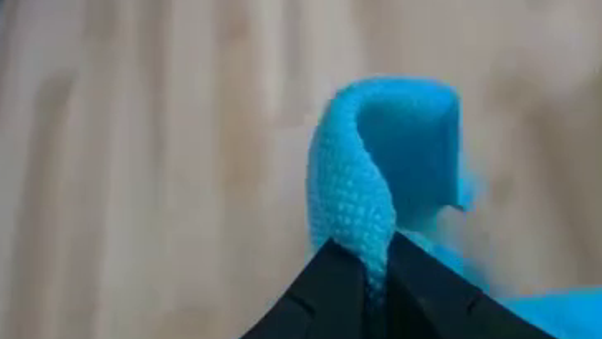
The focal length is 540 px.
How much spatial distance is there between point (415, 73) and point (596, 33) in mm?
147

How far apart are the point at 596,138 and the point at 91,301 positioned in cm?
39.0

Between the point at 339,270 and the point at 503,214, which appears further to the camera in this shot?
the point at 503,214

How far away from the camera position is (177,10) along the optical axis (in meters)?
0.517

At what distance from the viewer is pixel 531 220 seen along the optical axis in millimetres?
366

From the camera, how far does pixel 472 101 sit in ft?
1.356

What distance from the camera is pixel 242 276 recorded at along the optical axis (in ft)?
1.287

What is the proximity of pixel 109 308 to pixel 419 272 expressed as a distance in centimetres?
36.7

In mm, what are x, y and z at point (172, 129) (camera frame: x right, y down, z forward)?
(-107, -34, 459)

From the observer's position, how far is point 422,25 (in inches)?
17.83

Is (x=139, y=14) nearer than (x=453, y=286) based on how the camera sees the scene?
No

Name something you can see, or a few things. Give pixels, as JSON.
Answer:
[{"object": "towel", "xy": [381, 167]}]

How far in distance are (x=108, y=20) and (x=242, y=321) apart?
0.327 meters

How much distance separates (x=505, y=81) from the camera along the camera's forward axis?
16.33 inches

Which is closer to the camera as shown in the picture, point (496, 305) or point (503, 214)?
point (496, 305)

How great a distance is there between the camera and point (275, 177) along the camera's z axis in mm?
421

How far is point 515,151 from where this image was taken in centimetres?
38.9

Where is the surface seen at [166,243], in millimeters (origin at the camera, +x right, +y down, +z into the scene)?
(-102, 56, 415)
